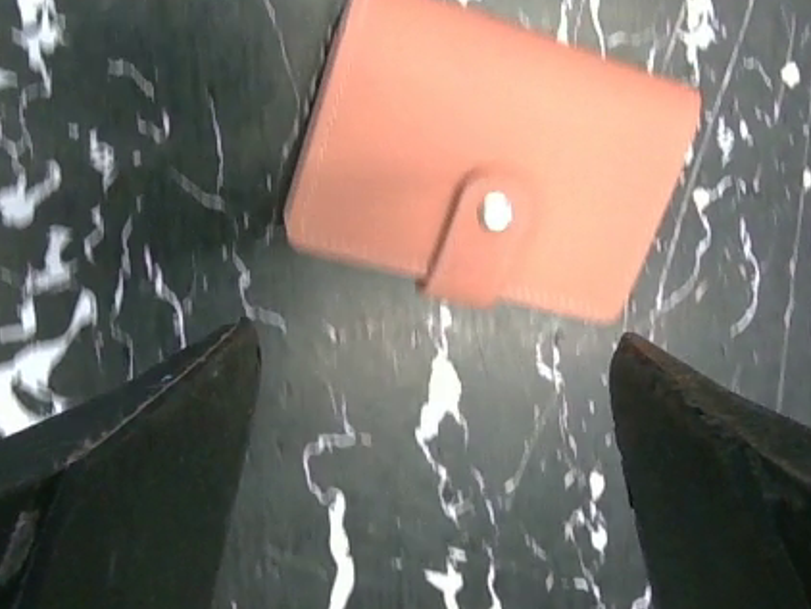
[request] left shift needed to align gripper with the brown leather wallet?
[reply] No
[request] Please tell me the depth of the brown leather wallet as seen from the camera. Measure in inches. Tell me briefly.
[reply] Measured from the camera, the brown leather wallet is 8.1 inches away.
